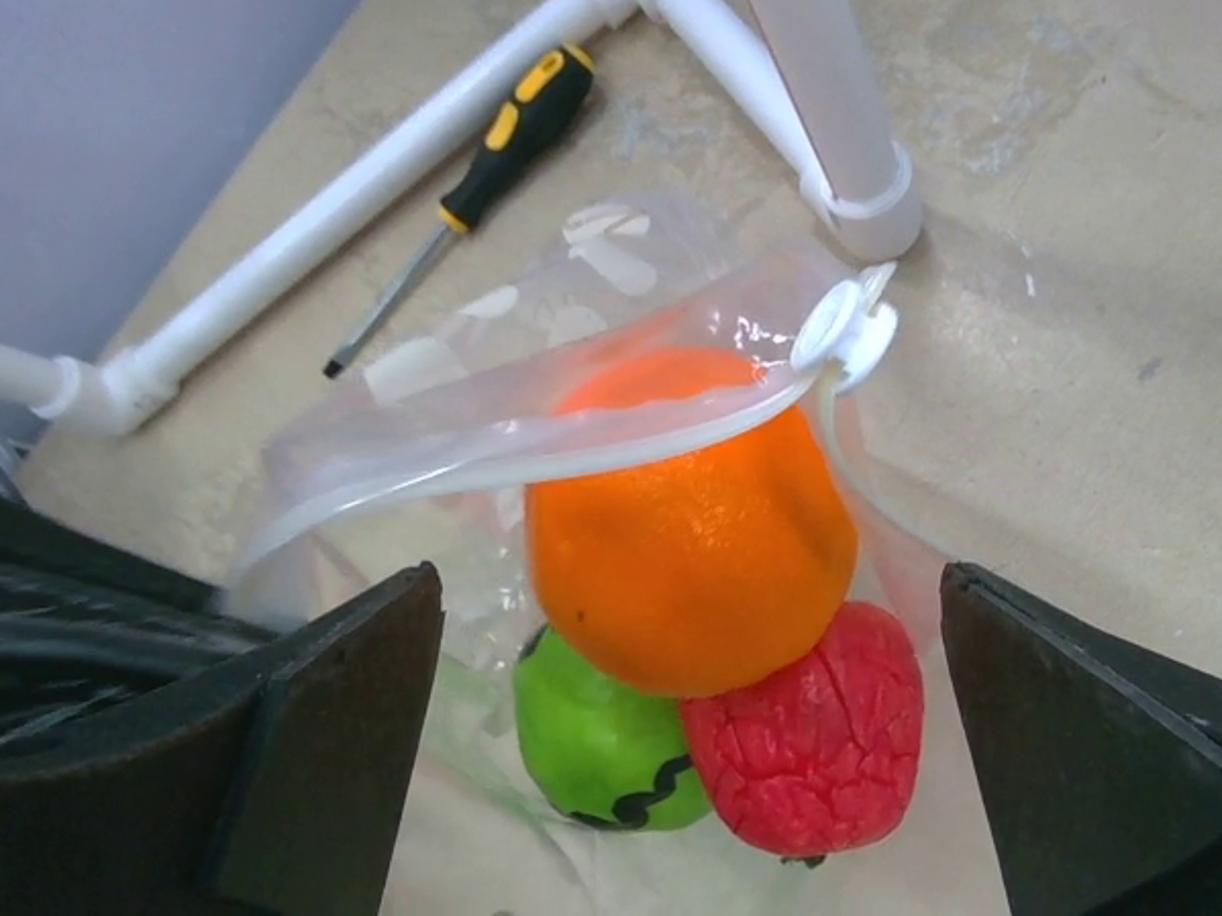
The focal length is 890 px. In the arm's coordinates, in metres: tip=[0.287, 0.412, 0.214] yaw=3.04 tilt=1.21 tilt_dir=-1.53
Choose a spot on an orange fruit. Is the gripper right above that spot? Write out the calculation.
Orange fruit: at (694, 549)
Spot straight below the gripper: (755, 626)
Offset right in the picture ≈ -0.006 m
Offset up in the picture ≈ 0.013 m
Picture right, in the arm's axes = (cos(yaw), sin(yaw)) = (cos(3.04), sin(3.04)) = (-0.995, 0.101)
Picture up, in the arm's axes = (-sin(yaw), cos(yaw)) = (-0.101, -0.995)
Move = offset right × picture right + offset up × picture up = -0.006 × (-0.995, 0.101) + 0.013 × (-0.101, -0.995) = (0.005, -0.014) m
New position = tip + move = (0.287, 0.412) + (0.005, -0.014) = (0.292, 0.398) m
Distance to move = √(0.005² + (-0.014)²) = 0.015 m
Lined up (within 0.02 m)? 0.015 < 0.02, so yes
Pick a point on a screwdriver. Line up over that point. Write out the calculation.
Screwdriver: at (531, 121)
Spot straight below the gripper: (755, 626)
Offset right in the picture ≈ -0.138 m
Offset up in the picture ≈ 0.259 m
Picture right, in the arm's axes = (cos(yaw), sin(yaw)) = (cos(3.04), sin(3.04)) = (-0.995, 0.101)
Picture up, in the arm's axes = (-sin(yaw), cos(yaw)) = (-0.101, -0.995)
Move = offset right × picture right + offset up × picture up = -0.138 × (-0.995, 0.101) + 0.259 × (-0.101, -0.995) = (0.111, -0.272) m
New position = tip + move = (0.287, 0.412) + (0.111, -0.272) = (0.398, 0.140) m
Distance to move = √(0.111² + (-0.272)²) = 0.294 m
Lined up before moving (within 0.02 m)? 0.294 ≥ 0.02, so no
